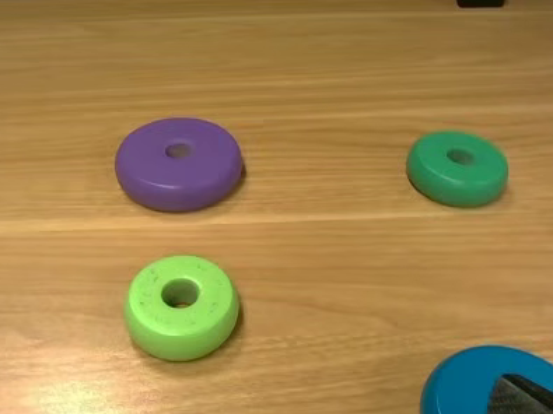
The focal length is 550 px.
lens-to-spot at pixel x=118, y=318 distance ... 254 mm
camera depth of the spot at pixel x=234, y=154 ... 328 mm
camera range to the spot at pixel x=193, y=375 ... 234 mm
viewer distance to the spot at pixel x=136, y=49 ... 468 mm
proximity winner the spot at pixel x=231, y=354 vs the spot at pixel x=254, y=86 ... the spot at pixel x=231, y=354
the spot at pixel x=230, y=70 depth estimate ... 447 mm
d(the spot at pixel x=230, y=70, the spot at pixel x=136, y=49) ... 90 mm
